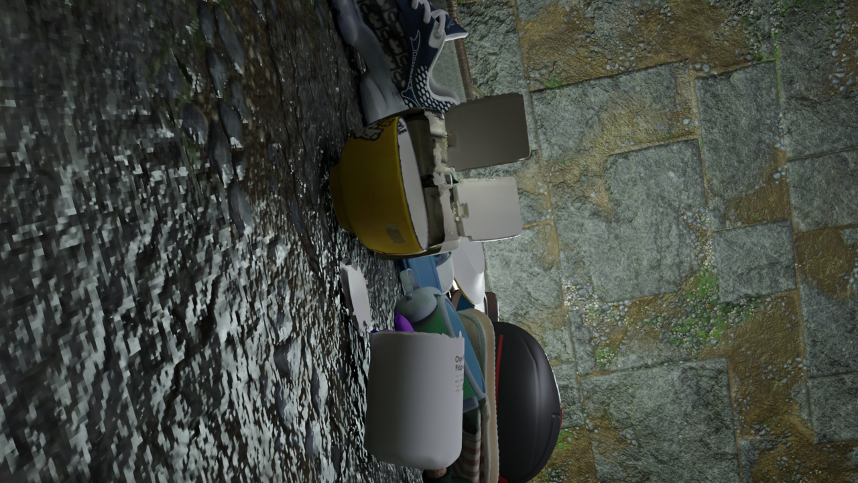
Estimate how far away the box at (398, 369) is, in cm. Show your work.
Endpoints: (354, 266), (381, 461)
True size: about 15.7 cm
Apparent size = sqrt((381 - 354)^2 + (461 - 266)^2) = 197 px
Focal length: about 620 px
Distance from the camera = focal length * true size / apparent size = 620 * 15.7 / 197 = 49.4 cm
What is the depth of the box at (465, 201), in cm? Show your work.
Endpoints: (360, 237), (515, 236)
True size: about 15.4 cm
Apparent size = sqrt((515 - 360)^2 + (237 - 236)^2) = 155 px
Distance from the camera = focal length * true size / apparent size = 620 * 15.4 / 155 = 61.6 cm
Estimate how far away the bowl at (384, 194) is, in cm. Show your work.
Endpoints: (375, 121), (404, 256)
True size: about 11.8 cm
Apparent size = sqrt((404 - 375)^2 + (256 - 121)^2) = 138 px
Distance from the camera = focal length * true size / apparent size = 620 * 11.8 / 138 = 53.0 cm
